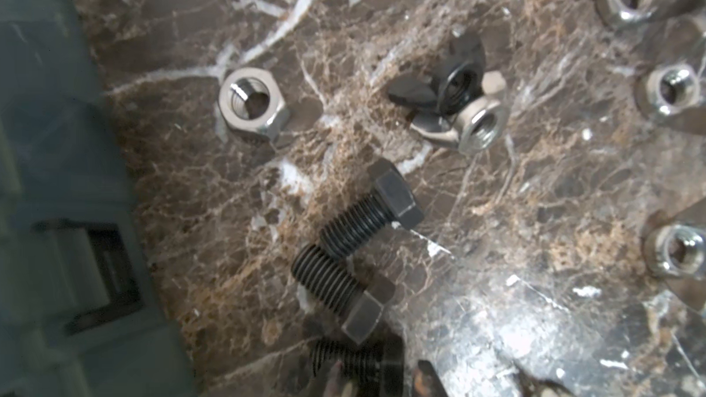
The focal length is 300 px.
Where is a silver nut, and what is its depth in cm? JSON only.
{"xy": [252, 103], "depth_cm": 10.7}
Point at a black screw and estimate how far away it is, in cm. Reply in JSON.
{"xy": [375, 365], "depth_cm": 9.8}
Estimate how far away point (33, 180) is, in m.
0.070
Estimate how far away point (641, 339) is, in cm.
11.2
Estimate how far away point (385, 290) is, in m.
0.102
